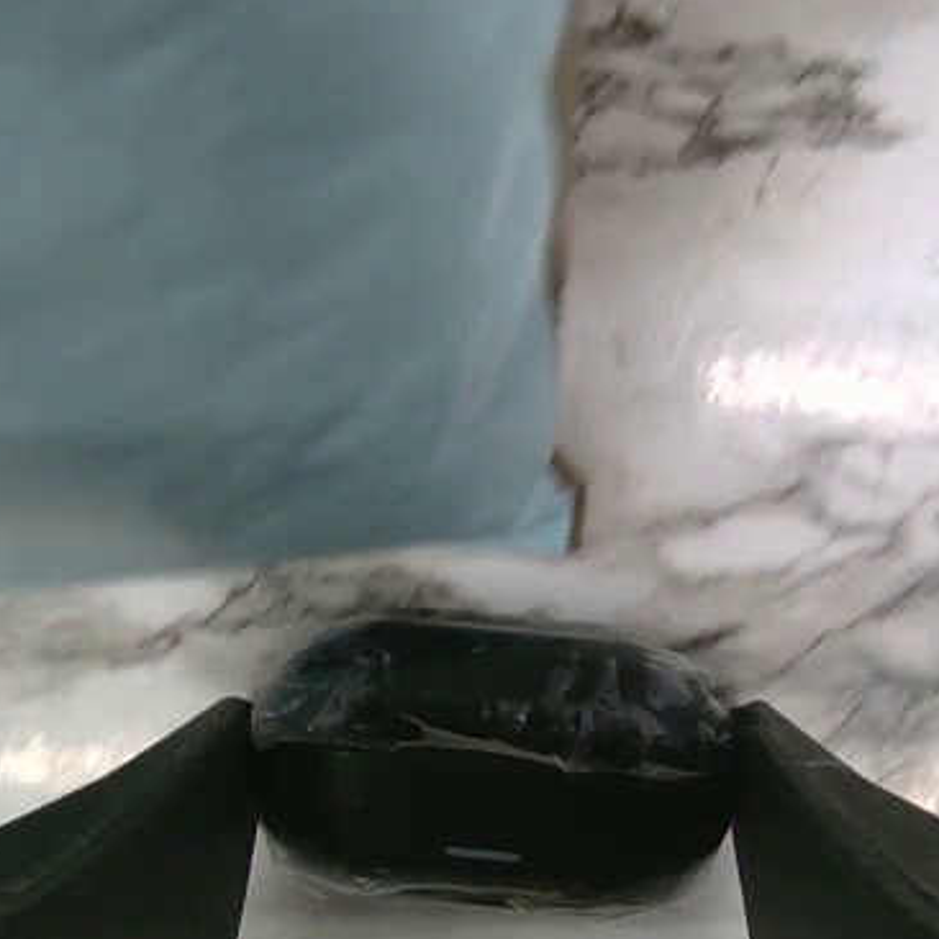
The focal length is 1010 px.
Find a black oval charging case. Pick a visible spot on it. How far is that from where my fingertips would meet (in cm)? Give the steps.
Where the fingertips would meet: pixel (497, 726), depth ≈ 14.9 cm
Black oval charging case: pixel (483, 755), depth ≈ 12.8 cm
Ahead = object depth − fingertip depth = 12.8 − 14.9 = -2.1 cm
Right of the fingertips ≈ -0.1 cm
Down from the fingertips ≈ 0.1 cm
Distance = √(ahead² + right² + down²) = √((-2.1)² + (-0.1)² + 0.1²) = 2.1 cm
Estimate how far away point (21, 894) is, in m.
0.080
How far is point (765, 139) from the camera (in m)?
0.139
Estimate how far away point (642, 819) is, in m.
0.131
